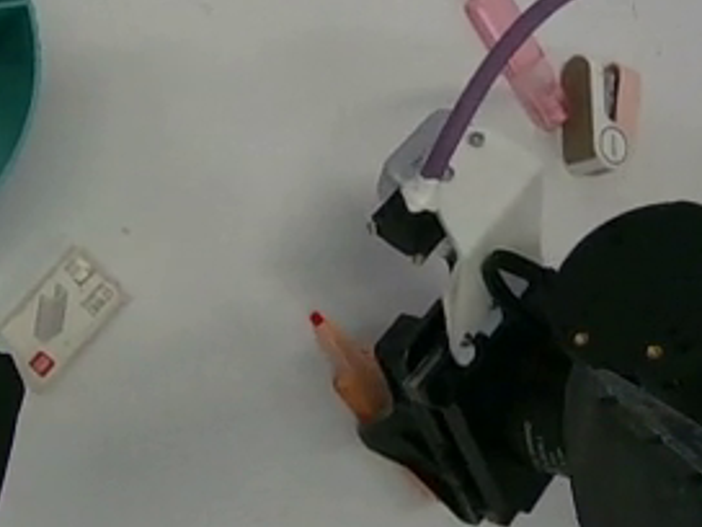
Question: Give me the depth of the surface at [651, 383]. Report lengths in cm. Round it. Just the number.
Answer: 27

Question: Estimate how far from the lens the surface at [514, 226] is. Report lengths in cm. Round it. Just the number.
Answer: 36

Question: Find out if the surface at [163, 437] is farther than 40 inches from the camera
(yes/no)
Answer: no

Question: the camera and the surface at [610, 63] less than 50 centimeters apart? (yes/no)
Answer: no

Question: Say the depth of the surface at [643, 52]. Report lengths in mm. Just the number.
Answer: 606

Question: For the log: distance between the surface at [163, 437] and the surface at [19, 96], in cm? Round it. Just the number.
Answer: 16

